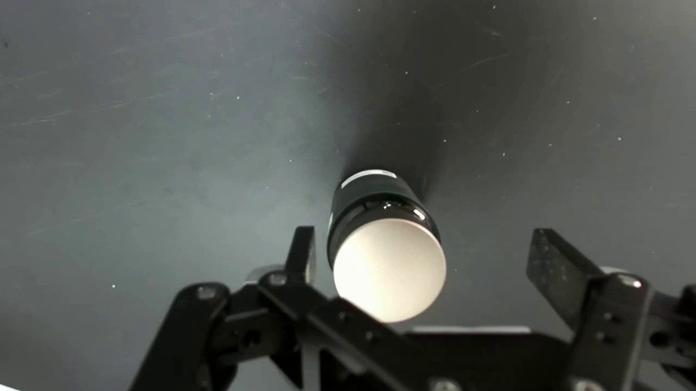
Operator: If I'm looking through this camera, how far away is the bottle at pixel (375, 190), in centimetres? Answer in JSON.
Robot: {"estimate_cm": 21.8}
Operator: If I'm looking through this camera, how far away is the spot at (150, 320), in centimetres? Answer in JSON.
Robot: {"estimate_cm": 32.4}
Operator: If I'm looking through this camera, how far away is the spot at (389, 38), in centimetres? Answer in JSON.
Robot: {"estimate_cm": 27.0}
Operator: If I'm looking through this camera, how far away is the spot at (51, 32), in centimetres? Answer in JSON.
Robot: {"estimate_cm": 26.7}
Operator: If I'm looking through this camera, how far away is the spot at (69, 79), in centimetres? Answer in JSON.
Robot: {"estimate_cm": 27.5}
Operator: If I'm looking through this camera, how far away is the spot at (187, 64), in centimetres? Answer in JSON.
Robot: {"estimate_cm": 27.3}
